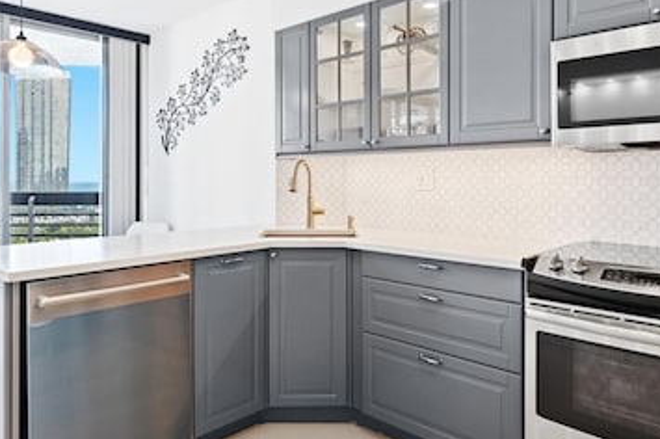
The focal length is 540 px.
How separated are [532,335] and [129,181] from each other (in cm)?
416

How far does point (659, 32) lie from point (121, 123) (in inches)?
175

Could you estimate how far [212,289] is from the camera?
253 centimetres

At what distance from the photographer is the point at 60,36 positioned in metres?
4.73

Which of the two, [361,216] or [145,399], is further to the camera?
[361,216]

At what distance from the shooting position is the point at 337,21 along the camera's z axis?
316cm

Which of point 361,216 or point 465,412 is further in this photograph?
point 361,216

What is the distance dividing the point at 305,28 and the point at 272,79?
21.7 inches

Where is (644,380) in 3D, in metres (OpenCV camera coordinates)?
(1.03, 0.52, 1.80)

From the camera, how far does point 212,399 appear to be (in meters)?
2.57

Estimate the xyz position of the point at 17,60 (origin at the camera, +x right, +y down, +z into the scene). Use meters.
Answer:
(-1.75, -0.89, 2.98)

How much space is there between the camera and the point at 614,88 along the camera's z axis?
207 centimetres

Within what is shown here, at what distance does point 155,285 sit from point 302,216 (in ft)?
4.63

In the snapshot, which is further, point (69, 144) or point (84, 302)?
point (69, 144)

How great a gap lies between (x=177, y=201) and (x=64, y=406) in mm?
3011

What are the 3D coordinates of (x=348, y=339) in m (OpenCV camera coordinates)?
(0.09, 0.60, 2.78)

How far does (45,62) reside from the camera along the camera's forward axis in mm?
3097

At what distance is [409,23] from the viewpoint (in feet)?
9.20

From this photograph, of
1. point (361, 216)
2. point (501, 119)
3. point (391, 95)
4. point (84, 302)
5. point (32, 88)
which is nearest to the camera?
point (84, 302)

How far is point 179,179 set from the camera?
4840mm

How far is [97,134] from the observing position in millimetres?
5014

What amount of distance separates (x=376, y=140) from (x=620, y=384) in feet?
5.41

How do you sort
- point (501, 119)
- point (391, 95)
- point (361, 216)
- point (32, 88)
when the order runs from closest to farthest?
point (501, 119)
point (391, 95)
point (361, 216)
point (32, 88)
